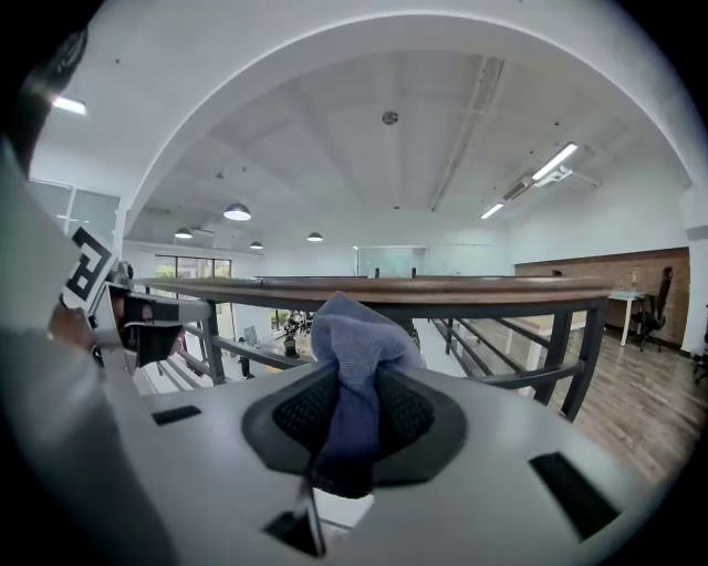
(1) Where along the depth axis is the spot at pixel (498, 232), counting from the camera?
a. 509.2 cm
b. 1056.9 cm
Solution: a
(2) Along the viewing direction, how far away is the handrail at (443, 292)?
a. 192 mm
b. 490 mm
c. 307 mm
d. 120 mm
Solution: c
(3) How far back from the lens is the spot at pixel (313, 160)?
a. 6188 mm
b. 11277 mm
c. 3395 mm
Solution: c
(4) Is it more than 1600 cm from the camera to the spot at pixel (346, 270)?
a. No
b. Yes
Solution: a
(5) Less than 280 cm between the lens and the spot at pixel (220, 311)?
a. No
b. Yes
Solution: a
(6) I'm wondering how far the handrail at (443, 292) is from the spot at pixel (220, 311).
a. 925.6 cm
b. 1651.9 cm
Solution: a
